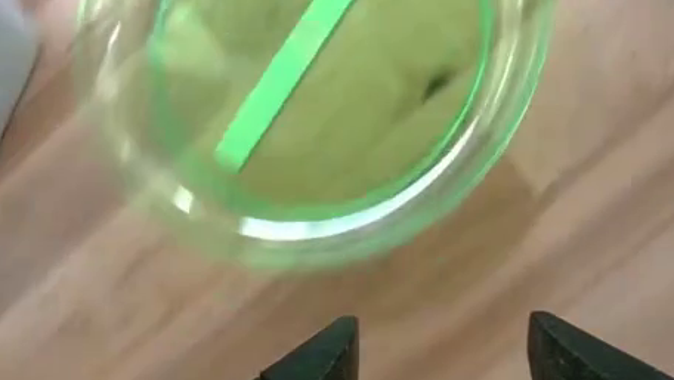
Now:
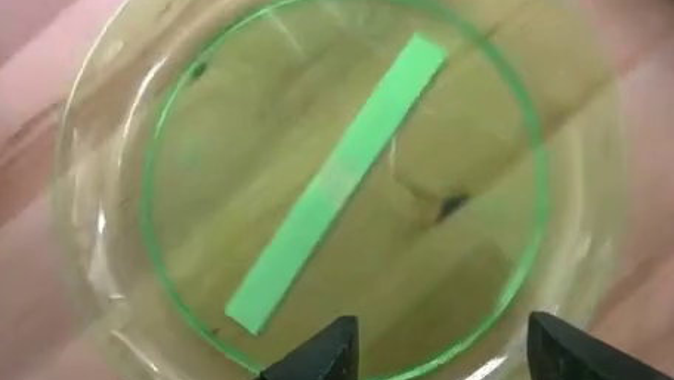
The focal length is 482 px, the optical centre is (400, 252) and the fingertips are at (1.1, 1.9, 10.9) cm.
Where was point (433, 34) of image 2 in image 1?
out of view
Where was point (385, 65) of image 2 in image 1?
out of view
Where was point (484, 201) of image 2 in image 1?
[463, 80]
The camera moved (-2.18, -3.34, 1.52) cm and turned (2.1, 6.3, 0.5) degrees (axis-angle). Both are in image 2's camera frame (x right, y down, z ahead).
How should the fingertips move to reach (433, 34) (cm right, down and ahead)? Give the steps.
In image 1: out of view, so can't triangulate
Depth ≈ 14.7 cm
Right of the camera = (x - centre x) × depth / focal length = (433 - 400) × 14.7 / 482 = 1.0 cm
Down from the camera = (y - centre y) × depth / focal length = (34 - 252) × 14.7 / 482 = -6.6 cm
Offset = (right, down, depth) - fingertips = (1.0, -6.6, 14.7) - (1.1, 1.9, 10.9) = (-0.1, -8.5, 3.8) cm
Between the fingers? no
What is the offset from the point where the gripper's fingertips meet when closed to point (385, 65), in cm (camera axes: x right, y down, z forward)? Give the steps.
In image 1: out of view, so can't triangulate
Depth ≈ 14.8 cm
Right of the camera = (x - centre x) × depth / focal length = (385 - 400) × 14.8 / 482 = -0.5 cm
Down from the camera = (y - centre y) × depth / focal length = (65 - 252) × 14.8 / 482 = -5.7 cm
Offset = (right, down, depth) - fingertips = (-0.5, -5.7, 14.8) - (1.1, 1.9, 10.9) = (-1.6, -7.6, 3.9) cm
Between the fingers? no
